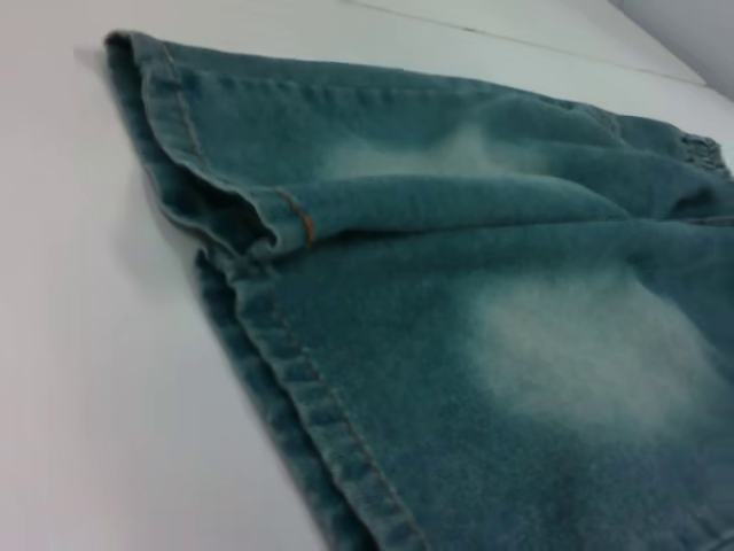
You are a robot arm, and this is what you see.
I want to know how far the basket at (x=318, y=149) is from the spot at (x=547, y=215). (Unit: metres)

I can't tell, because I don't see any basket.

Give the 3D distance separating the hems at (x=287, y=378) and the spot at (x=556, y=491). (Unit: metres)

I get 0.106m.

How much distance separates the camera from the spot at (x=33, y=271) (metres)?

It's 0.228m away.

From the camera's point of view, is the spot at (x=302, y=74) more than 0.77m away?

no

